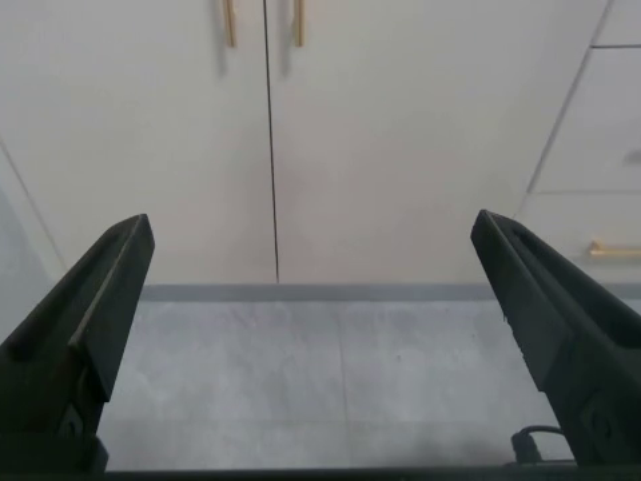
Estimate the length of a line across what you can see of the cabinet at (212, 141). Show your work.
Real span ≈ 81.3 cm
Edge pixels: (2, 141), (546, 141)
Span in pixels = 546 - 2 = 544 px
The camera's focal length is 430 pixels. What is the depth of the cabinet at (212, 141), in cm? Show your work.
Distance = focal length × real span / span in pixels = 430 × 81.3 / 544 = 64.3 cm
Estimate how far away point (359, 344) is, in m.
0.896
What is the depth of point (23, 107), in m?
0.606
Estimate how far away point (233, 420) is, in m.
0.777
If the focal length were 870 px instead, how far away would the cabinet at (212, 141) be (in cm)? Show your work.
Distance = focal length × real span / span in pixels = 870 × 81.3 / 544 = 130.0 cm
